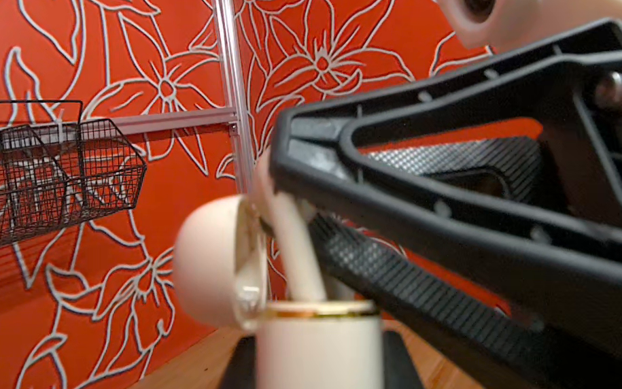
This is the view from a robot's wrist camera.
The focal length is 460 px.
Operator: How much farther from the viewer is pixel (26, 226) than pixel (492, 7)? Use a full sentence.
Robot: The depth of pixel (26, 226) minus the depth of pixel (492, 7) comes out to 497 millimetres.
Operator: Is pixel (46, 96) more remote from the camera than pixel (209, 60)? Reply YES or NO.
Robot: NO
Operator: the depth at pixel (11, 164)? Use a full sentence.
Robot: The camera is separated from pixel (11, 164) by 654 millimetres.
